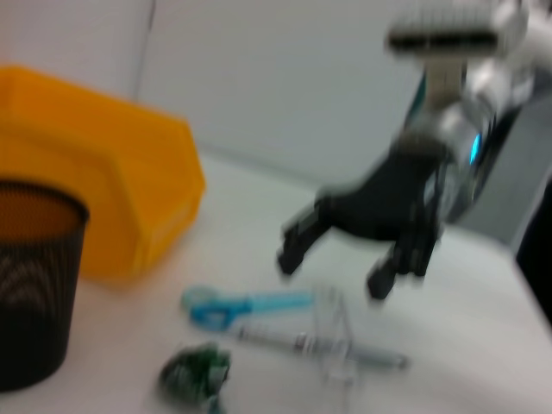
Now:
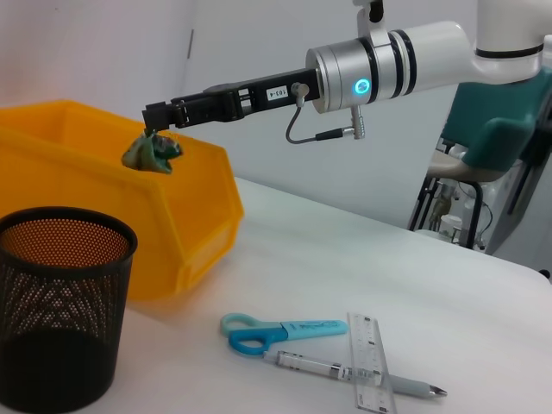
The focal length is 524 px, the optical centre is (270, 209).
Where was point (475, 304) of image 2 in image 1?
[440, 274]
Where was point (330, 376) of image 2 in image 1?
[296, 347]
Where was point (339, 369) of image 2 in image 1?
[305, 340]
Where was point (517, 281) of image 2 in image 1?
[481, 252]
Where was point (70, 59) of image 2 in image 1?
[17, 23]
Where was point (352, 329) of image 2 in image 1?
[317, 300]
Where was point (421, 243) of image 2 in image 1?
hidden
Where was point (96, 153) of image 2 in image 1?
[48, 123]
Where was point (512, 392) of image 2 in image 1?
[477, 359]
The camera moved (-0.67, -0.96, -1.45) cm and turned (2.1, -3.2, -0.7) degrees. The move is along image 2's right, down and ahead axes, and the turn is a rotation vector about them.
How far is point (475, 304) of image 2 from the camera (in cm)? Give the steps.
Same point in image 1: (440, 274)
Lens distortion: small
With the camera's turn undone = (440, 274) rotated by (-2.1, 3.2, 0.7) degrees = (473, 297)
Disparity in y = 297 - 304 = -7 px, too small to triangulate
Depth by eye: about 61.5 cm
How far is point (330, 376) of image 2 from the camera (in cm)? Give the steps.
Same point in image 1: (296, 347)
Lens distortion: small
With the camera's turn undone = (296, 347) rotated by (-2.1, 3.2, 0.7) degrees = (324, 369)
Disparity in y = 369 - 376 = -7 px, too small to triangulate
Depth by eye: about 42.1 cm
